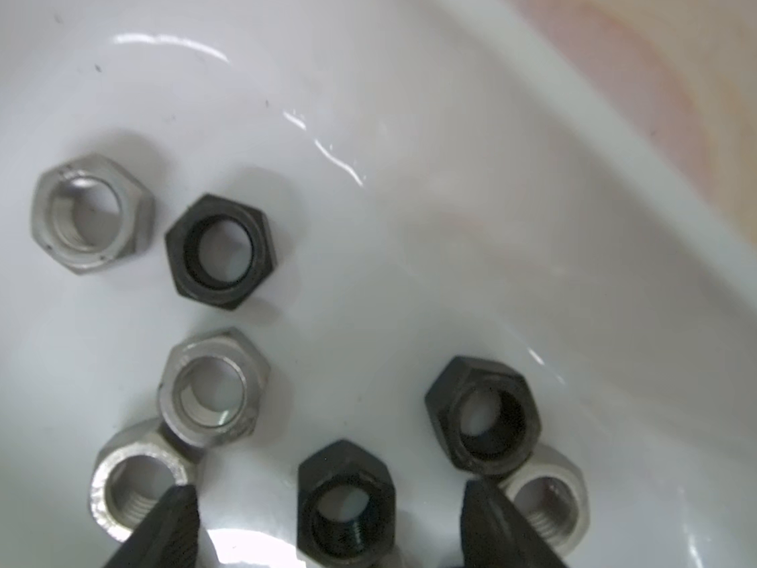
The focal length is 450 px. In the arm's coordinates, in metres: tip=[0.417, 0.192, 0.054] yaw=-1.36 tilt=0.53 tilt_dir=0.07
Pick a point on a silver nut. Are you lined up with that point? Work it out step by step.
Silver nut: at (84, 235)
Going straight down, the gripper lands at: (324, 480)
Error right in the image: about -0.059 m
Error up in the image: about 0.056 m
Image right, in the arm's axes = (cos(yaw), sin(yaw)) = (cos(-1.36), sin(-1.36)) = (0.209, -0.978)
Image up, in the arm's axes = (-sin(yaw), cos(yaw)) = (0.978, 0.209)
Move = error right * image right + error up * image up = -0.059 * (0.209, -0.978) + 0.056 * (0.978, 0.209) = (0.042, 0.069) m
Goal = tip + move = (0.417, 0.192) + (0.042, 0.069) = (0.459, 0.261) m
Distance to move = sqrt(0.042^2 + 0.069^2) = 0.081 m
Lined up (within 0.02 m)? 0.081 >= 0.02, so no
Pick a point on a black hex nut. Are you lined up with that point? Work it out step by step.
Black hex nut: at (214, 210)
Going straight down, the gripper lands at: (324, 480)
Error right in the image: about -0.027 m
Error up in the image: about 0.061 m
Image right, in the arm's axes = (cos(yaw), sin(yaw)) = (cos(-1.36), sin(-1.36)) = (0.209, -0.978)
Image up, in the arm's axes = (-sin(yaw), cos(yaw)) = (0.978, 0.209)
Move = error right * image right + error up * image up = -0.027 * (0.209, -0.978) + 0.061 * (0.978, 0.209) = (0.054, 0.039) m
Goal = tip + move = (0.417, 0.192) + (0.054, 0.039) = (0.471, 0.231) m
Distance to move = sqrt(0.054^2 + 0.039^2) = 0.067 m
Lined up (within 0.02 m)? 0.067 >= 0.02, so no
